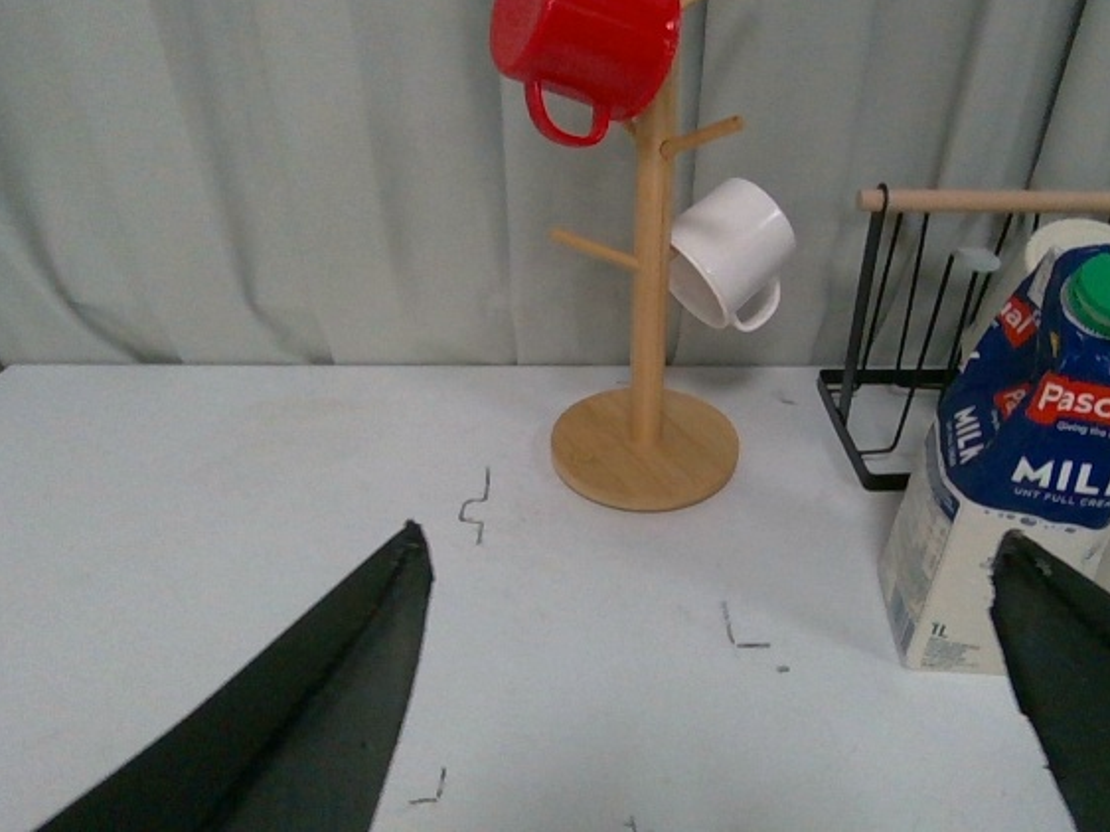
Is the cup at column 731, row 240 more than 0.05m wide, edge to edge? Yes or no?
yes
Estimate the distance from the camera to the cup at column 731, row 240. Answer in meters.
0.463m
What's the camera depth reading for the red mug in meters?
0.354m
